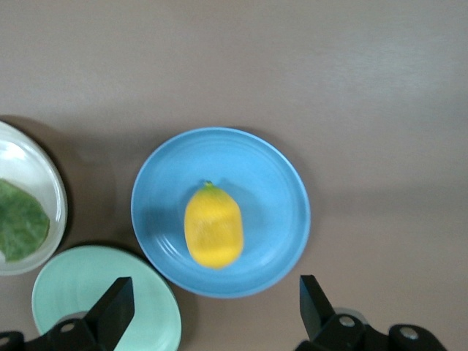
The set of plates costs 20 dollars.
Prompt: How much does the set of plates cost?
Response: The set of plates costs 20 dollars.

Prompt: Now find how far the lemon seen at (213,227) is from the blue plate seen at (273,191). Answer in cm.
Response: 7.9

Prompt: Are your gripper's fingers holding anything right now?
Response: No, your gripper's fingers aren't holding anything.

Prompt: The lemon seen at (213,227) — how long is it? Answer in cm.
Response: 8.8

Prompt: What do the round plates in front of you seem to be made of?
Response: They seem to be made of smooth plastic.

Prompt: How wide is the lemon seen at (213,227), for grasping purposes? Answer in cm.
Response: 5.9

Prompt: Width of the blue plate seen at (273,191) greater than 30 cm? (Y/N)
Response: N.

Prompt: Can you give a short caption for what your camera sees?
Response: A robot's gripper hovers over three plates, with a yellow lemon-like item on the blue one and a green leafy item on the white one.

